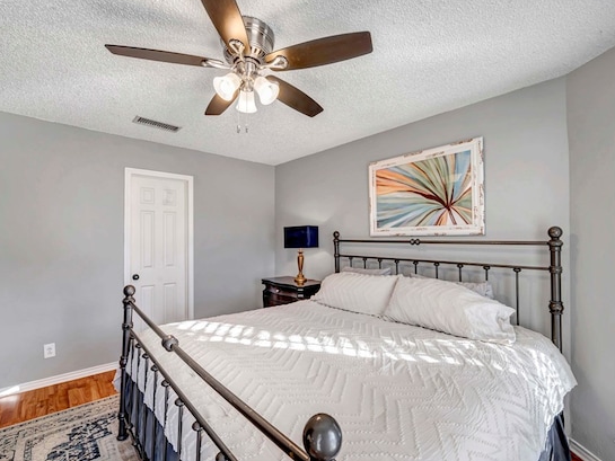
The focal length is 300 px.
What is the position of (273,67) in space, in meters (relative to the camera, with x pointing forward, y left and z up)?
(1.54, 0.18, 0.84)

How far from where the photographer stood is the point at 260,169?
172 inches

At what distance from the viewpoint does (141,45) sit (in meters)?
1.68

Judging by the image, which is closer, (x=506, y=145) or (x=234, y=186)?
(x=506, y=145)

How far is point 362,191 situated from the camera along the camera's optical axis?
332 centimetres

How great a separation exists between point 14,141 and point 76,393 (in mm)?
2285

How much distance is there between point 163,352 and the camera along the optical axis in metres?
1.62

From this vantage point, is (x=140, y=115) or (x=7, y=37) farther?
(x=140, y=115)

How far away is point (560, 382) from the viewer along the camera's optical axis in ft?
5.56

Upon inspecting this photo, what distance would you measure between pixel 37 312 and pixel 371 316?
2972 millimetres

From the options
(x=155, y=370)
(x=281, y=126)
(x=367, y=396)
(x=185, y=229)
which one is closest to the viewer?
(x=367, y=396)

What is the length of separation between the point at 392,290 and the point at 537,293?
38.0 inches

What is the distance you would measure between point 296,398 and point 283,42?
70.2 inches

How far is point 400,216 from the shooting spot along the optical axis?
2.96 metres

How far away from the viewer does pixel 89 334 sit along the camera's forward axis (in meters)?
2.90

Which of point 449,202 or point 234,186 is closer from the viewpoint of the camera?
point 449,202

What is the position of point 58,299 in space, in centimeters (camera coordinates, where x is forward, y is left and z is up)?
(275, 236, -65)

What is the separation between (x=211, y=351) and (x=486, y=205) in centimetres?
223

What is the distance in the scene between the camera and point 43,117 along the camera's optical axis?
8.67ft

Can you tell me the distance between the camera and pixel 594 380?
1.86m

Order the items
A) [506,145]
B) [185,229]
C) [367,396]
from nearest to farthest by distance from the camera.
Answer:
1. [367,396]
2. [506,145]
3. [185,229]

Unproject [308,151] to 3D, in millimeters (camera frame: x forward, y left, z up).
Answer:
(3803, -7, 1000)

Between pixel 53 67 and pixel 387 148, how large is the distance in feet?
8.96
